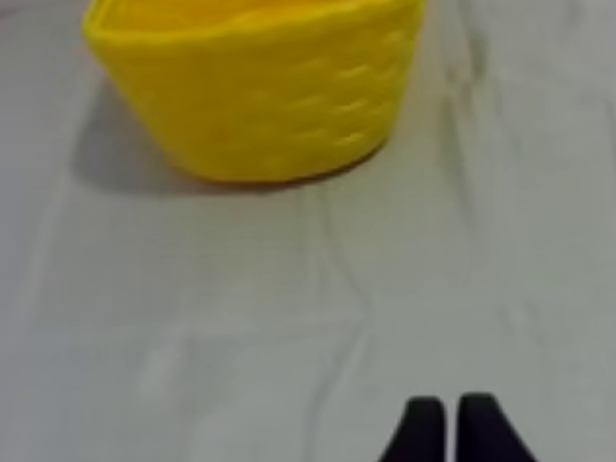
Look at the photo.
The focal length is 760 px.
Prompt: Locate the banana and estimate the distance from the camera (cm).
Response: Banana not found.

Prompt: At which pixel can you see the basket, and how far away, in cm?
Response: x=272, y=87, 38.6cm

